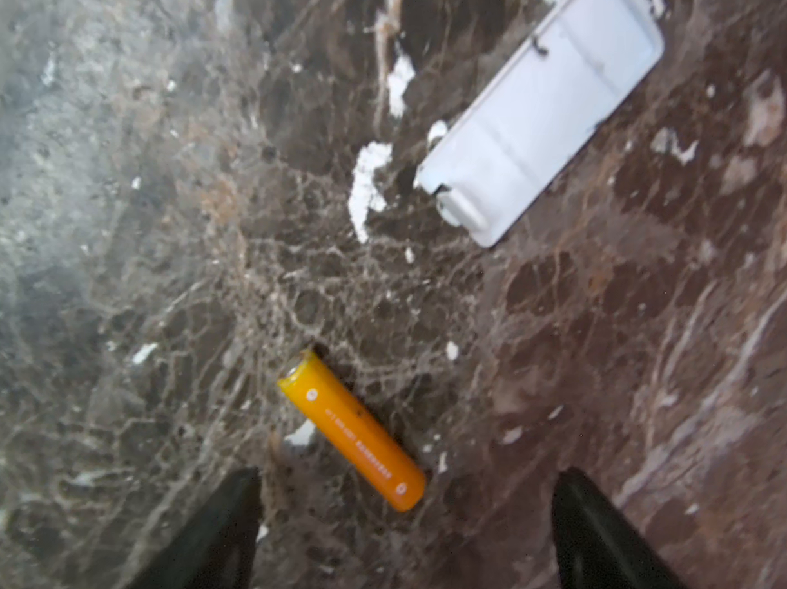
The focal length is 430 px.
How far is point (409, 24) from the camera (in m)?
0.09
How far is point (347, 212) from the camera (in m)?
0.10
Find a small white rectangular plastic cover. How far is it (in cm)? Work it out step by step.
Position in the image: (541, 103)
Opposite edges: (501, 67), (587, 140)
Apparent size = √((587 - 501)² + (140 - 67)²) = 113 px
Real size ≈ 2.6 cm
Distance from the camera = focal length · real size / apparent size = 430 · 2.6 / 113 = 9.9 cm
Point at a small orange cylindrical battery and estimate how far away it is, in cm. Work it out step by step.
Position in the image: (350, 429)
Opposite edges: (294, 368), (419, 500)
Apparent size = √((419 - 294)² + (500 - 368)²) = 182 px
Real size ≈ 4.2 cm
Distance from the camera = focal length · real size / apparent size = 430 · 4.2 / 182 = 9.9 cm
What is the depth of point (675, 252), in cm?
11.3
